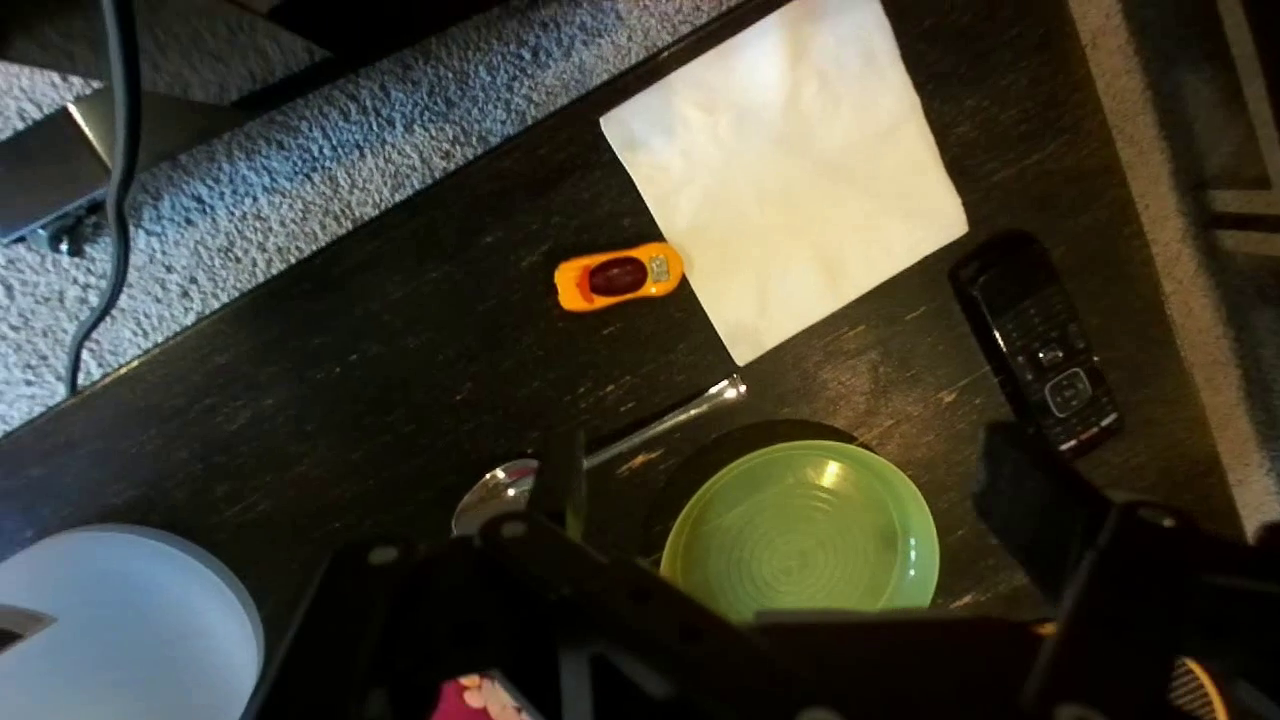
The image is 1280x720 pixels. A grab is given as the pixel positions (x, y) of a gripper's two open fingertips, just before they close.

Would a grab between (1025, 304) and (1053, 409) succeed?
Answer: No

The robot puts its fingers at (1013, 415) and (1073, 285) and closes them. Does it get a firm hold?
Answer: Yes

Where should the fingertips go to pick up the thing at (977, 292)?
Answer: [[988, 390], [1091, 325]]

